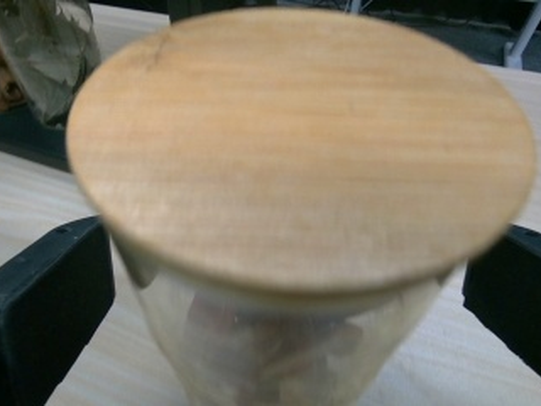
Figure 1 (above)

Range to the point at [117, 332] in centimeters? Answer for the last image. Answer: 18.7
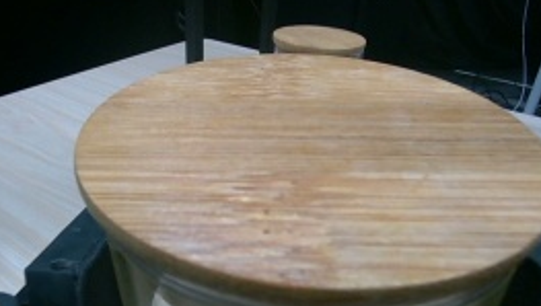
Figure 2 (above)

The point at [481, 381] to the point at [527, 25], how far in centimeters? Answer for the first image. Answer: 193.3
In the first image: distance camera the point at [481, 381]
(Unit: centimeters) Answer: 17.9
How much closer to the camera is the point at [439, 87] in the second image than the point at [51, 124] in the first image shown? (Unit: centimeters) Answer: 18.7
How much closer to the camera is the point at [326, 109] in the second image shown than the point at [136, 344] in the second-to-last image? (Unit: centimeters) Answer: 10.9
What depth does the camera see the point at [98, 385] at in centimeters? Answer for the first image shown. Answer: 17.0
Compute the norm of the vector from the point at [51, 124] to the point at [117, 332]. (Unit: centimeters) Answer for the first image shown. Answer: 17.6
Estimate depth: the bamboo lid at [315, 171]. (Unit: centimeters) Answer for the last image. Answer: 5.9
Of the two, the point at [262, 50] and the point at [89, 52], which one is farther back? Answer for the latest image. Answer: point at [89, 52]
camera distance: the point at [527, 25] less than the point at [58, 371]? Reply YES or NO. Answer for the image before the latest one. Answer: NO
